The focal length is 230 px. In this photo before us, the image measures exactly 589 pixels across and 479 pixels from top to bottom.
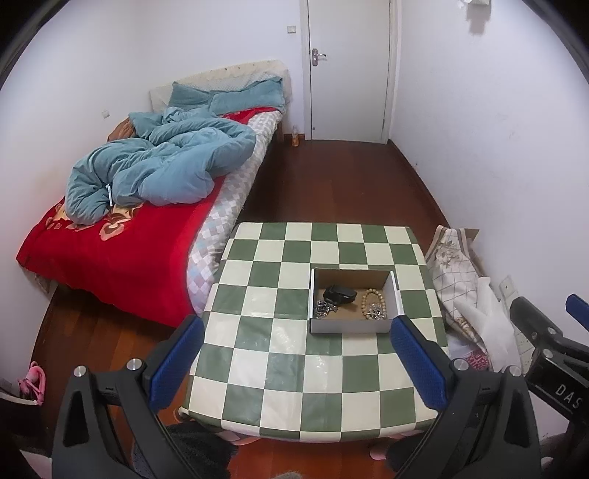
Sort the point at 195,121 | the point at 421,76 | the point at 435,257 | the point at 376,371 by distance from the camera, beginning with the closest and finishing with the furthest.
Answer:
the point at 376,371 < the point at 435,257 < the point at 195,121 < the point at 421,76

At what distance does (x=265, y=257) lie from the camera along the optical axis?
1.989 feet

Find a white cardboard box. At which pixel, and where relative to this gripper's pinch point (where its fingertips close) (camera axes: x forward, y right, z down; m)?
(350, 326), offset (0.294, 0.108, 0.118)

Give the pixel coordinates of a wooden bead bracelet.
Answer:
[370,297]

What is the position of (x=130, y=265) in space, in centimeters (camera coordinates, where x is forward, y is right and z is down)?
(56.2, -51.3, 4.8)

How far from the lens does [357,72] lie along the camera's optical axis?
1667 mm

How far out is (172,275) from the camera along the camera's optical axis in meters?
0.560

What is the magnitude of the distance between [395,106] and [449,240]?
1860mm

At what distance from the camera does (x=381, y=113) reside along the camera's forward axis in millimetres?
1987

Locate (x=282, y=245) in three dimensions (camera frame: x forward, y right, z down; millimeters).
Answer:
(635, -39, -14)

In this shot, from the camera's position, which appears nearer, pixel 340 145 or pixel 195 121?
pixel 195 121

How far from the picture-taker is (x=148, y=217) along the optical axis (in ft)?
2.196

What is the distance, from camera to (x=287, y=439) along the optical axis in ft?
1.025

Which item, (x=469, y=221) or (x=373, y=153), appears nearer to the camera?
(x=469, y=221)

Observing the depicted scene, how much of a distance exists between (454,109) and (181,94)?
8.155ft

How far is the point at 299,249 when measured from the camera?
0.621m

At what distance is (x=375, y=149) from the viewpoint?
216.9 centimetres

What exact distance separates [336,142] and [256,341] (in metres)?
2.366

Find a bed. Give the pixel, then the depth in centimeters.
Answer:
(122, 236), 61.3 centimeters

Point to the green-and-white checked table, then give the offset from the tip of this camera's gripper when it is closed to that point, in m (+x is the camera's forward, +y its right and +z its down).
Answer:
(295,369), offset (0.275, -0.002, 0.202)

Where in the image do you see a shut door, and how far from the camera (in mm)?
(348, 66), 1639 mm

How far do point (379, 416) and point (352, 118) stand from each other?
2.507m
